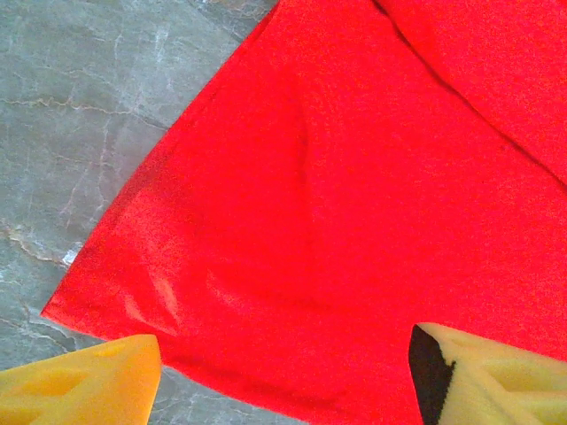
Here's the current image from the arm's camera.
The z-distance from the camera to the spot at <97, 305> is sixteen centimetres.
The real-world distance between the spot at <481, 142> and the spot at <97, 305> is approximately twenty centimetres.
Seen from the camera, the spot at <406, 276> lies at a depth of eighteen centimetres.
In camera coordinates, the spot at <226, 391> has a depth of eighteen centimetres.
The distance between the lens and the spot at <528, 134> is eighteen centimetres.
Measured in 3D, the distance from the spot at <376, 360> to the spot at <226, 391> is eight centimetres.
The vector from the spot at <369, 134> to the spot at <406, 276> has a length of eight centimetres.
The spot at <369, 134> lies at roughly seventeen centimetres from the camera.
